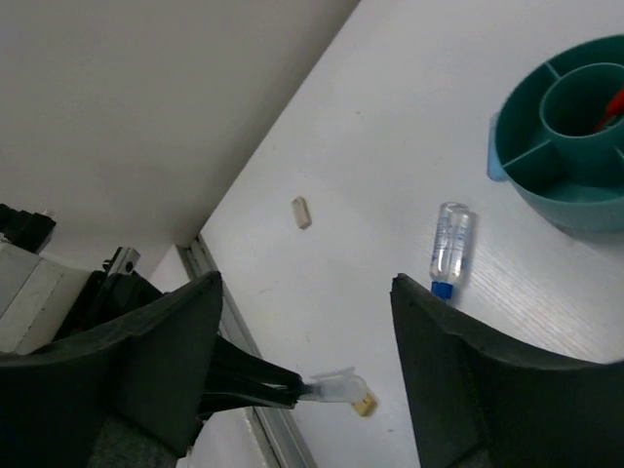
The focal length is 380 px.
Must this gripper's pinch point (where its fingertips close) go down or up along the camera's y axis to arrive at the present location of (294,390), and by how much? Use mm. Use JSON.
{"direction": "down", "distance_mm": 78}

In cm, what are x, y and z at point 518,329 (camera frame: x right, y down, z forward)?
(19.2, 9.5, 36.8)

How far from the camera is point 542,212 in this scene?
1.114 feet

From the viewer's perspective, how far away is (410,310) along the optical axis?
4.47 inches

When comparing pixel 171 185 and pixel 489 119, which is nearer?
pixel 489 119

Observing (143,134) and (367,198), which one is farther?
(143,134)

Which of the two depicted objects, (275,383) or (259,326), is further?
(259,326)

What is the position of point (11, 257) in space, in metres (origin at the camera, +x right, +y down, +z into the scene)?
(-0.111, 0.010, 0.135)

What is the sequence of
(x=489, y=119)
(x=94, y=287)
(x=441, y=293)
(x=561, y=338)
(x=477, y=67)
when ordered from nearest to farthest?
(x=94, y=287), (x=561, y=338), (x=441, y=293), (x=489, y=119), (x=477, y=67)

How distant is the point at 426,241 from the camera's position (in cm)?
46.3

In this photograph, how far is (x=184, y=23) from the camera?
63.4cm

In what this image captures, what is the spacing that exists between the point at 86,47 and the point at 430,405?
2.333ft

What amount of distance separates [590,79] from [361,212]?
30.7 centimetres

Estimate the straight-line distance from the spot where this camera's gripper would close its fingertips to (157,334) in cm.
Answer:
6.8

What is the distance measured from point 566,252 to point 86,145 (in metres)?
0.731

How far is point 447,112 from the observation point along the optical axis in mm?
503

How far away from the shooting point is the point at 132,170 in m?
0.722

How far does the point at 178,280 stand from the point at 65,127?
1.127 feet

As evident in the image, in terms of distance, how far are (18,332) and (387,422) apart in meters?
0.382

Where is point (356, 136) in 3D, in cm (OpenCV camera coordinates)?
(5.6, -14.8, 60.0)

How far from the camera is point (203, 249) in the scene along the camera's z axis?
2.615 ft

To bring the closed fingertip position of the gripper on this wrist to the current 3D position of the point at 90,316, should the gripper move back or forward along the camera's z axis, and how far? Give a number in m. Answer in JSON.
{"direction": "forward", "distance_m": 0.030}

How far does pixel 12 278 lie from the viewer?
0.437 ft

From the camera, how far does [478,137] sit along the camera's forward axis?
1.516ft

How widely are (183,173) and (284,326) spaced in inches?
15.67

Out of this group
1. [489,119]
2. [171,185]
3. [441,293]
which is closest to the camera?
[441,293]

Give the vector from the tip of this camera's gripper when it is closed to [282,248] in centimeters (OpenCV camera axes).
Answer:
(-5.7, 0.9, 48.0)
